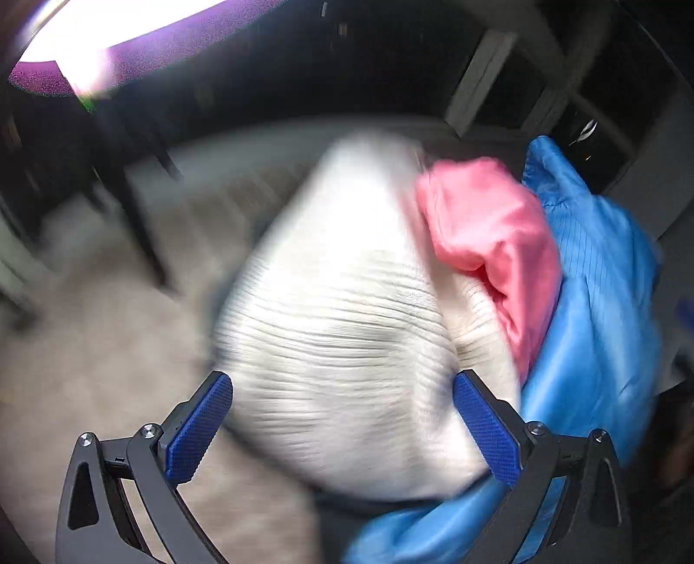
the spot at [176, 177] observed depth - 10.0 in.
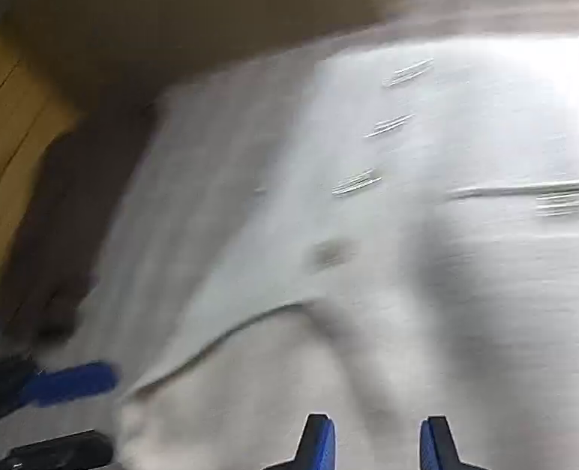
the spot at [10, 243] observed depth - 26.5 in.
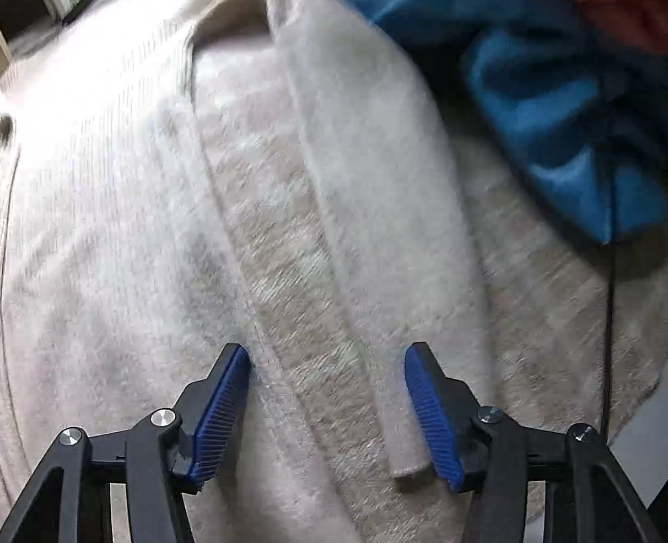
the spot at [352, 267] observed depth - 5.2 in.
